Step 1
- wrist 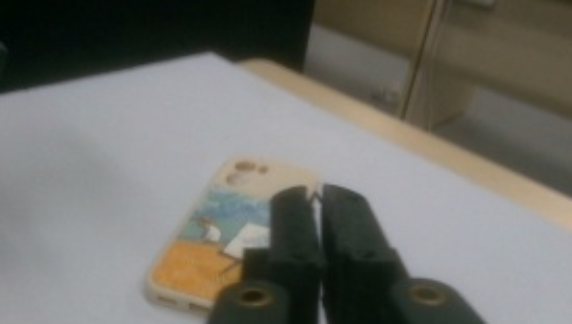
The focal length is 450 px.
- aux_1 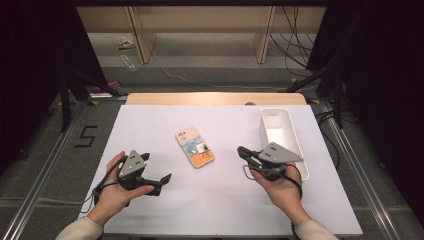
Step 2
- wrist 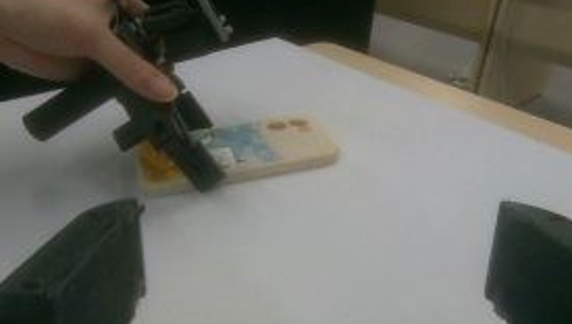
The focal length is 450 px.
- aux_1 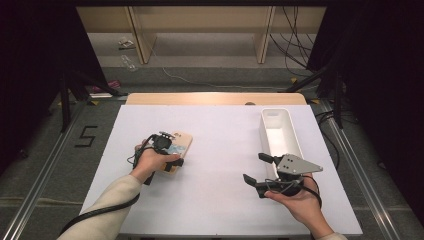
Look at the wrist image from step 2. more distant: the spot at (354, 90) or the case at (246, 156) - The spot at (354, 90)
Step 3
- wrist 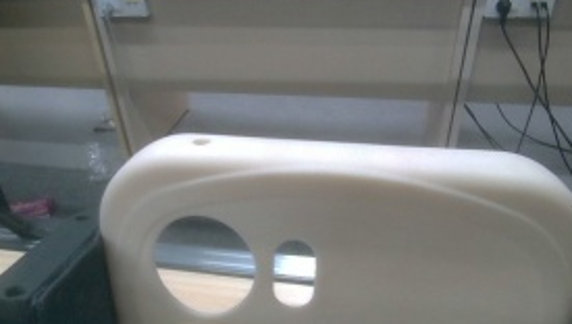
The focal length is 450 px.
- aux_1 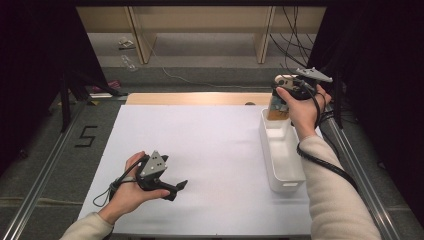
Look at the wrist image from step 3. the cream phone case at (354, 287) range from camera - 8cm
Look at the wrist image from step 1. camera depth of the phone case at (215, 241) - 30cm
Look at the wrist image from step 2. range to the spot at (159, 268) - 28cm
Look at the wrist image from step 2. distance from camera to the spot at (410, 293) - 26cm
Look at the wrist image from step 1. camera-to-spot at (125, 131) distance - 43cm
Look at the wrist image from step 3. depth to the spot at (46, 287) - 7cm
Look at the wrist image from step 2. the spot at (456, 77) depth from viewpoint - 227cm
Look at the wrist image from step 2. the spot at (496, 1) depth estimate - 162cm
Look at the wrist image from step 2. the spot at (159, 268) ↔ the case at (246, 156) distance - 13cm
